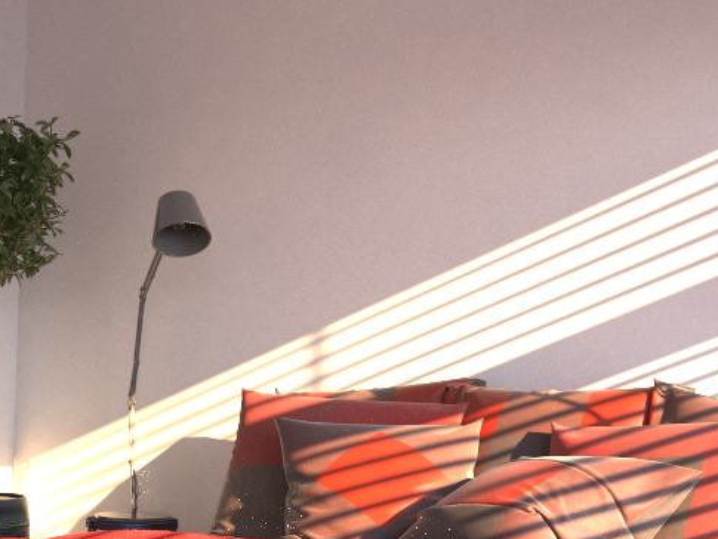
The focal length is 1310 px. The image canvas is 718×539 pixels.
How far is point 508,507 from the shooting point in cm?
309

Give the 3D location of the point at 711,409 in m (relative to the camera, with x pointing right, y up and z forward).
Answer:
(0.98, -0.39, 3.65)

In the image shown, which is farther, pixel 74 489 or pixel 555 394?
pixel 74 489

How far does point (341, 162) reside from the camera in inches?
185

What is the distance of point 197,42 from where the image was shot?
5.09m

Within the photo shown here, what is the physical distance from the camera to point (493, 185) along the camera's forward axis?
4383mm

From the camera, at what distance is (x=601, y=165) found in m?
4.19

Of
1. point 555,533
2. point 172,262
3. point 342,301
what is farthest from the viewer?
point 172,262

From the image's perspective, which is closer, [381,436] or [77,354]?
[381,436]

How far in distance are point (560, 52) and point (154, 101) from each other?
1684 millimetres

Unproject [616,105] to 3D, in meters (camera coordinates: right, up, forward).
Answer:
(0.80, 0.50, 4.19)

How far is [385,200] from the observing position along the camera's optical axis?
4.59 metres

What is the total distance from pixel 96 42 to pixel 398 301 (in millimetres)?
1785

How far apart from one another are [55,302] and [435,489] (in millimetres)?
2340

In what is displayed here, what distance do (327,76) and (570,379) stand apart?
4.69 ft

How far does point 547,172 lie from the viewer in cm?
429

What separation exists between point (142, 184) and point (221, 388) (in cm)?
89

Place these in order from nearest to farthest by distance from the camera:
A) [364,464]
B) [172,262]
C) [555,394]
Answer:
[364,464] → [555,394] → [172,262]

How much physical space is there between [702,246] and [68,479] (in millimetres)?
2693

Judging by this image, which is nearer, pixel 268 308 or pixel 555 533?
pixel 555 533

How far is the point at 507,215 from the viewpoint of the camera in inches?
171

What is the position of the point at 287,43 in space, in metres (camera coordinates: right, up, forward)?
(-0.26, 0.82, 4.87)

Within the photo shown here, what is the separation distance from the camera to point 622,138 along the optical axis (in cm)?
417
